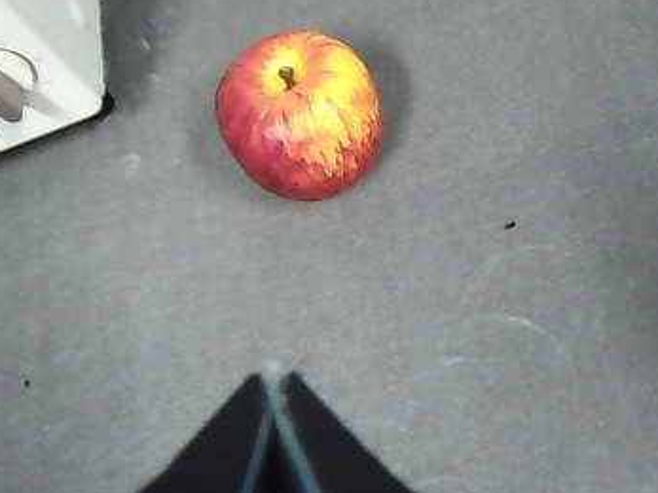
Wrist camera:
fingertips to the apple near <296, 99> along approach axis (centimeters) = 24.7
